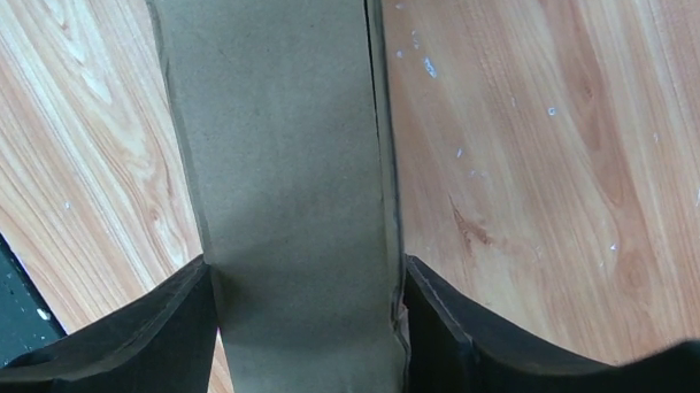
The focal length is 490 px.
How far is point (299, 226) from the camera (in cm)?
12.2
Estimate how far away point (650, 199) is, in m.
0.210
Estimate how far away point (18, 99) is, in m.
0.215
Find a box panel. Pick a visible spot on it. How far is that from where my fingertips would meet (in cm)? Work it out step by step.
Where the fingertips would meet: pixel (285, 267), depth ~ 14.9 cm
Box panel: pixel (283, 107), depth ~ 11.3 cm
Forward = object depth - fingertip depth = 11.3 - 14.9 = -3.6 cm
Right of the fingertips ~ 0.1 cm
Down from the fingertips ~ -4.1 cm
Straight-line distance = sqrt(forward**2 + right**2 + down**2) = sqrt((-3.6)**2 + 0.1**2 + (-4.1)**2) = 5.5 cm
